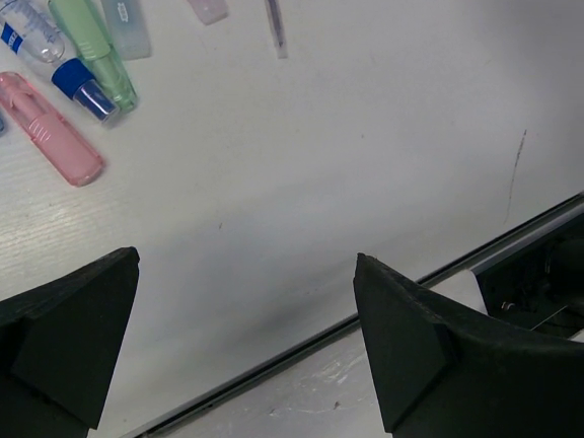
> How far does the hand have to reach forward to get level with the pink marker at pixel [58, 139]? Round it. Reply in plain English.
Depth-wise, along the approach, the pink marker at pixel [58, 139] lies in front of the fingers by 12 centimeters.
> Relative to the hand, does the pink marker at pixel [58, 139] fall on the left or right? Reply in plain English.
To line up with the pink marker at pixel [58, 139], the gripper must shift left.
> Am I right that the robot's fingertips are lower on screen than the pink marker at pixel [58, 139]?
Yes.
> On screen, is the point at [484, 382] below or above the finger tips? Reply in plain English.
The point at [484, 382] appears below the finger tips in the shot.
